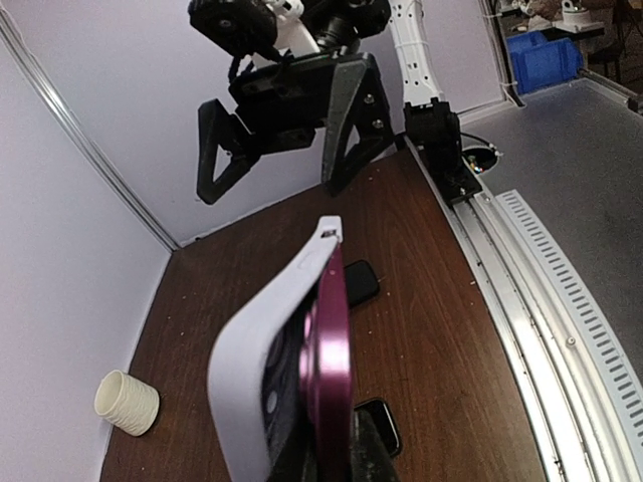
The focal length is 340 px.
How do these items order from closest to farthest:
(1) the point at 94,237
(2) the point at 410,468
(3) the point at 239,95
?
(3) the point at 239,95
(2) the point at 410,468
(1) the point at 94,237

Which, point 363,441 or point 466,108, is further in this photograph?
point 466,108

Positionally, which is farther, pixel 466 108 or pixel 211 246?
pixel 211 246

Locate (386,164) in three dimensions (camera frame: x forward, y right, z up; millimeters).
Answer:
(722, 122, 192)

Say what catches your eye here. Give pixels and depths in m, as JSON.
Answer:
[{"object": "magenta phone", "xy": [335, 341], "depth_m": 0.065}, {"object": "lavender phone case", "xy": [251, 351], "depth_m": 0.062}]

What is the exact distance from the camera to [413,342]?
0.403 meters

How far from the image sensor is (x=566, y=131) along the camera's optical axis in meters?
0.530

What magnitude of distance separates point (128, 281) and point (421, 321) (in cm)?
71.5

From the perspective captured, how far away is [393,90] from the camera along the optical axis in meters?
0.697

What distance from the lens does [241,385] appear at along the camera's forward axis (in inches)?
2.34

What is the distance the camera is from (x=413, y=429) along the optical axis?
0.326 meters

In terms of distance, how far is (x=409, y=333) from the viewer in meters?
0.414

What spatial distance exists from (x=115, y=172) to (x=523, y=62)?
1098 mm

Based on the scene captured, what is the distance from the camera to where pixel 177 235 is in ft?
3.113

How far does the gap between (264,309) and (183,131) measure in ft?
2.655

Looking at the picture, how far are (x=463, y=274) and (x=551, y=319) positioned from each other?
13.8cm

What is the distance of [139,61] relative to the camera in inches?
24.02

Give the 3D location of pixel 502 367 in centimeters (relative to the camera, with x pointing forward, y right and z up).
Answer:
(32.7, 19.0, -12.8)
